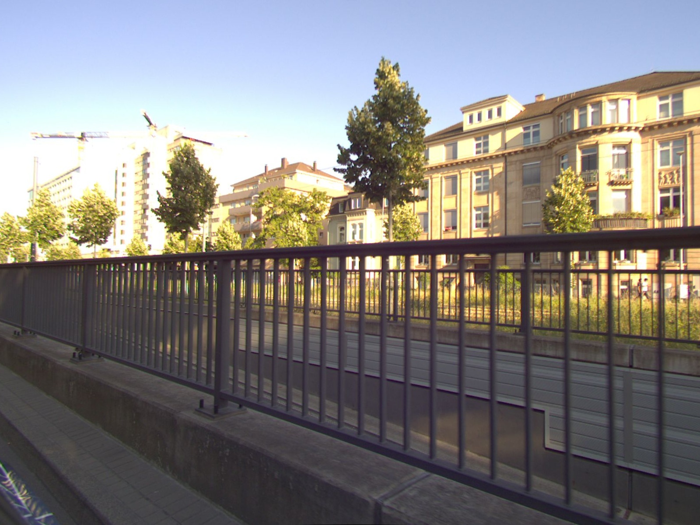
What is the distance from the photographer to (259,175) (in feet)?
257

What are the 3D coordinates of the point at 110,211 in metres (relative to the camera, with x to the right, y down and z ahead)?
(-12.96, -2.66, 23.76)

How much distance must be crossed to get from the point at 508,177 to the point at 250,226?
40826mm

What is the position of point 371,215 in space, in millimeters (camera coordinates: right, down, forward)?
(2634, -5578, 53416)

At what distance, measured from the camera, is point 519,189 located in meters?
41.7

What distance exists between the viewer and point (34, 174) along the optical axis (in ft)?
108

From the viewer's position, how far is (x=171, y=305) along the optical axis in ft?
45.4

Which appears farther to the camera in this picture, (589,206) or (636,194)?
(636,194)

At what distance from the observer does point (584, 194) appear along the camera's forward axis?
794 inches

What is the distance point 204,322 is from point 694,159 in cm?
3737

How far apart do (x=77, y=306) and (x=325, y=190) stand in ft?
215

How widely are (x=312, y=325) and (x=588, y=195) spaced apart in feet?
53.6

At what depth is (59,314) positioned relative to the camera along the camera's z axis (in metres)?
4.78

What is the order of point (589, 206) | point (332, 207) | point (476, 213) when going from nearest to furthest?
point (589, 206) → point (476, 213) → point (332, 207)

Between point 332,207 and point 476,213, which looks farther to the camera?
point 332,207

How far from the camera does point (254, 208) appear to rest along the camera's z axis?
59.2 m

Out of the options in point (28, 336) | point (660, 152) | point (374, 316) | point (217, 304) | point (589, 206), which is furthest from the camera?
point (660, 152)

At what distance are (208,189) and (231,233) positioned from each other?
2371 cm

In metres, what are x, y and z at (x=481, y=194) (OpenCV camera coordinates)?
(13.42, -6.72, 44.31)

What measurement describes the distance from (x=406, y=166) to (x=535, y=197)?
35.0m

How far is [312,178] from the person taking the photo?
68922 mm

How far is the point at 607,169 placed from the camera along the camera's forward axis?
34992 mm

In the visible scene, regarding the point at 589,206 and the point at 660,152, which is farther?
the point at 660,152
